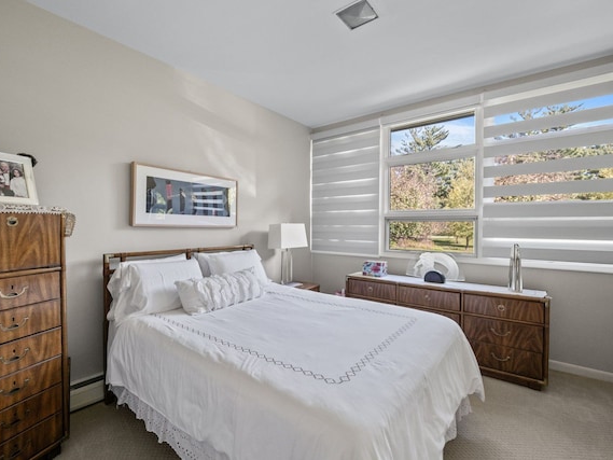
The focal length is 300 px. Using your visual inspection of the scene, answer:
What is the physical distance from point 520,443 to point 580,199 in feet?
6.75

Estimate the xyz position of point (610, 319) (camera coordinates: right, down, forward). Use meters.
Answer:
(2.50, 0.74, 2.60)

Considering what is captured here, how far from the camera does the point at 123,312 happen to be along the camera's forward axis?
199 cm

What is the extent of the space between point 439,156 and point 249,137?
2.12 metres

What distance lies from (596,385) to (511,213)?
1.53 metres

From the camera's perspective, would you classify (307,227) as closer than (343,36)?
No

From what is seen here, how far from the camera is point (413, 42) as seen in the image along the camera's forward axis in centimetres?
233

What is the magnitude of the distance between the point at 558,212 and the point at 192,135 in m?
3.38

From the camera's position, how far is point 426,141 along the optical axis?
3537 mm

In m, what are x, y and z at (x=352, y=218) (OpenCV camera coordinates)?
(0.59, -0.15, 3.94)

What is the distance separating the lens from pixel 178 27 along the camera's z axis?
210 centimetres

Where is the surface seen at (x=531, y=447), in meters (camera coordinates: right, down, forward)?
(1.32, 1.28, 1.84)

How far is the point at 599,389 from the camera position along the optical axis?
2.49 meters

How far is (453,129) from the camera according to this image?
3.36 m

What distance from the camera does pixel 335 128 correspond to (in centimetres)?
405

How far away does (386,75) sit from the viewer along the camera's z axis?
2.85 metres

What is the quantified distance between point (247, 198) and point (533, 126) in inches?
113

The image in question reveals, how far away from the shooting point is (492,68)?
2.75 m

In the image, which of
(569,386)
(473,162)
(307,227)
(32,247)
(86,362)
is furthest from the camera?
(307,227)

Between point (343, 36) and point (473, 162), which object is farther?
point (473, 162)

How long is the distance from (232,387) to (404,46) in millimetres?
2595

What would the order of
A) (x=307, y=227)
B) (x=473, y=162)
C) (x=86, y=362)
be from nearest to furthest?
(x=86, y=362)
(x=473, y=162)
(x=307, y=227)

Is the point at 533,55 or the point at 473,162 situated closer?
the point at 533,55
